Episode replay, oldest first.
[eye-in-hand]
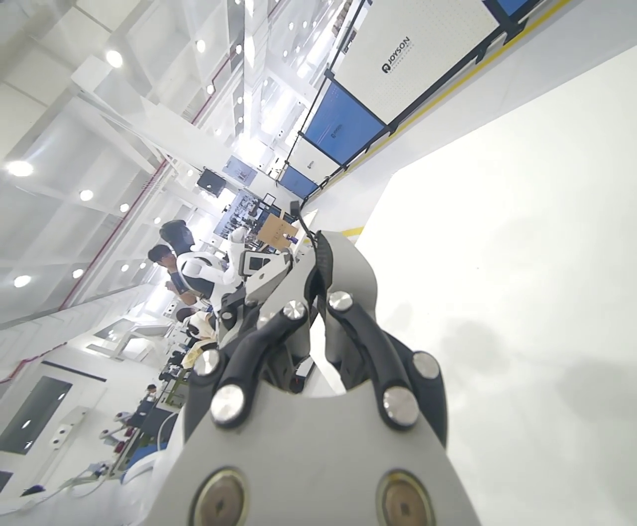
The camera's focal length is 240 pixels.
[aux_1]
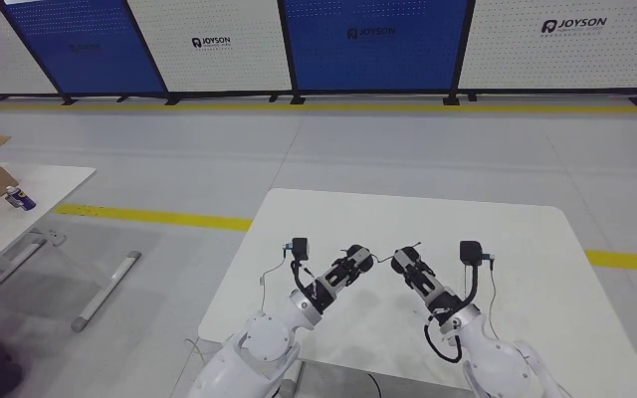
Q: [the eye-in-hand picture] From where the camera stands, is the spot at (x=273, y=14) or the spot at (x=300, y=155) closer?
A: The spot at (x=300, y=155).
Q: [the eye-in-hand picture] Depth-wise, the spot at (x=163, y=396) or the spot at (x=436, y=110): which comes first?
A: The spot at (x=436, y=110).
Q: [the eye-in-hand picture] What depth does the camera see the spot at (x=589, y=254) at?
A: 0.21 m.
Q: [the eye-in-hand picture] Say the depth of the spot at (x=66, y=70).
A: 4.02 m.
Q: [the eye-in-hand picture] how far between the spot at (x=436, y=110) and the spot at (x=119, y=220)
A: 7.80 m.
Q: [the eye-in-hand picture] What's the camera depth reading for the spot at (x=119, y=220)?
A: 6.09 m.
